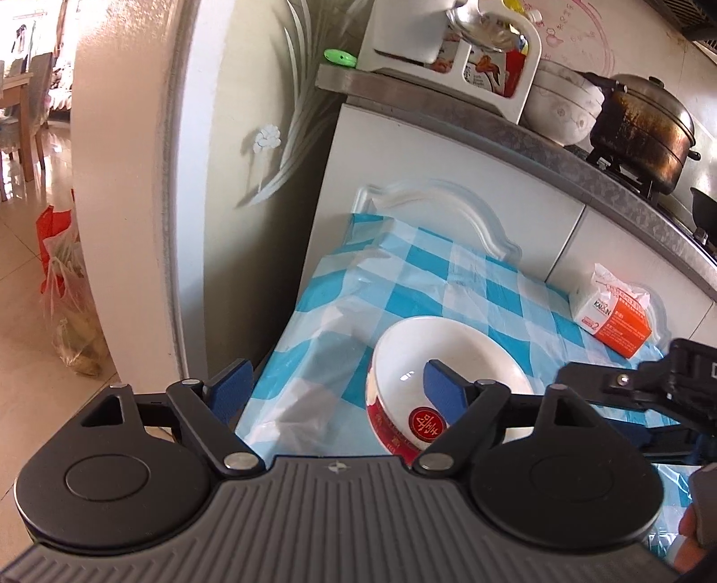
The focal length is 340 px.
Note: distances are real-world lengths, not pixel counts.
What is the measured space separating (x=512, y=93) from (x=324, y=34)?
0.303 meters

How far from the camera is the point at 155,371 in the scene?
19.24 inches

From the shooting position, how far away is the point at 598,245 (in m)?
0.399

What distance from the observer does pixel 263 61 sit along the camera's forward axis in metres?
0.366

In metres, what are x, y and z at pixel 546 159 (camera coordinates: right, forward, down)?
(0.269, 0.361, -0.164)

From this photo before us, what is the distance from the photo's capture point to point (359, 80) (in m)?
0.394

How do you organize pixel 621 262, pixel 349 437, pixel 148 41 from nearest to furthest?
pixel 349 437, pixel 148 41, pixel 621 262

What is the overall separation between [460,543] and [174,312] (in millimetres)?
420

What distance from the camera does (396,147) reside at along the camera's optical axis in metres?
0.446

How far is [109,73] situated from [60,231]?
0.847 meters

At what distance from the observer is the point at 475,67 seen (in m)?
0.357

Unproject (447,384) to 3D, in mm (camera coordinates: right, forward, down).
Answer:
(40, 119, 39)

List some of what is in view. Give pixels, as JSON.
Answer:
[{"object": "red bowl", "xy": [444, 354]}]

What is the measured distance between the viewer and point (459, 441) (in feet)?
0.216

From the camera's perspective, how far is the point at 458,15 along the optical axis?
0.278m

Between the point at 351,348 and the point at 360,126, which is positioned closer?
the point at 351,348

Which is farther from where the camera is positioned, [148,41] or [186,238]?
[186,238]

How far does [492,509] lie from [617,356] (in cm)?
48.6
